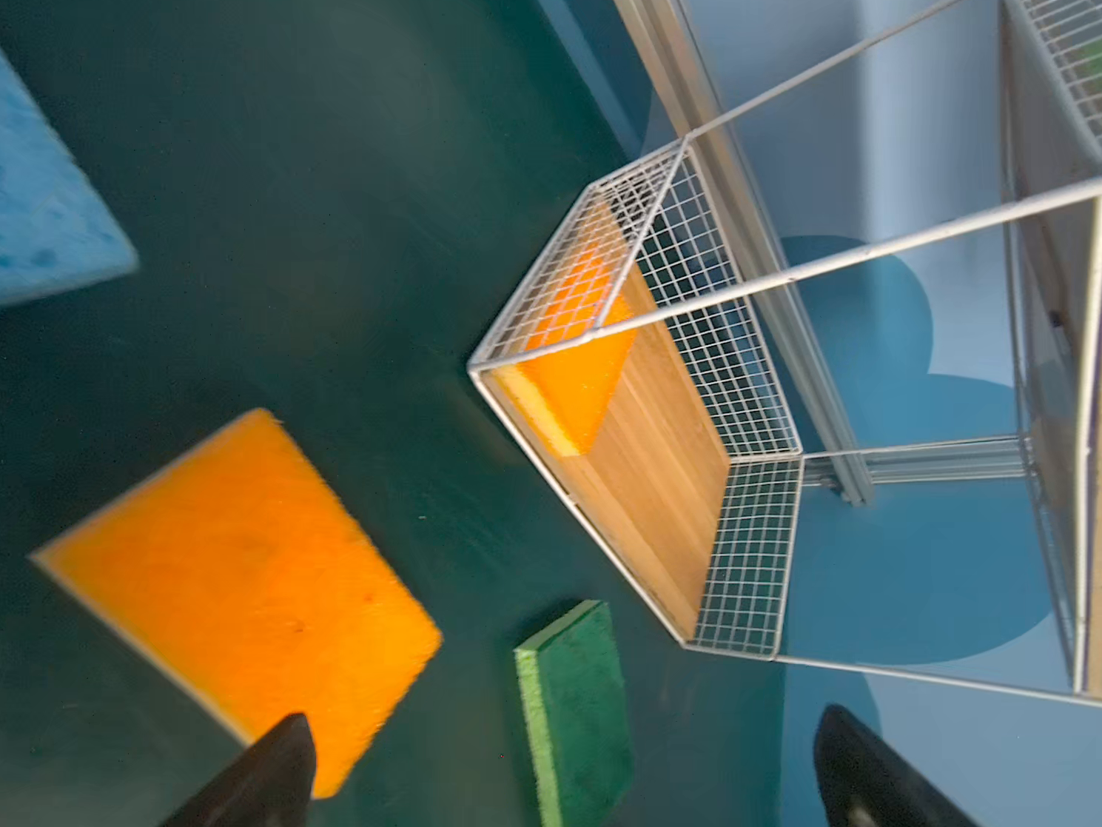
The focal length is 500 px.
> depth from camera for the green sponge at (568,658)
11.1 inches
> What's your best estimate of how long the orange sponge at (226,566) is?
4.6 inches
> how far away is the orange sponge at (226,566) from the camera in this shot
6.2 inches
